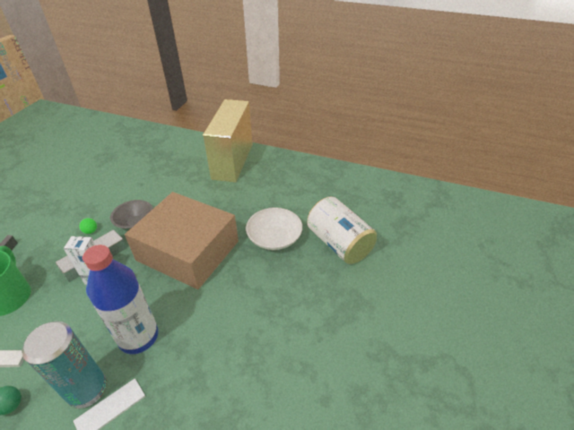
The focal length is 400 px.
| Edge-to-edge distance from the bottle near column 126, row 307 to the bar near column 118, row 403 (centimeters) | 4 |
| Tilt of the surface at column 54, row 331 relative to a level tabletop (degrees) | 0 |
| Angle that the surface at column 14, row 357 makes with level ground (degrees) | 1 |
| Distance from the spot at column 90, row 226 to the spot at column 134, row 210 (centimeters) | 9 |
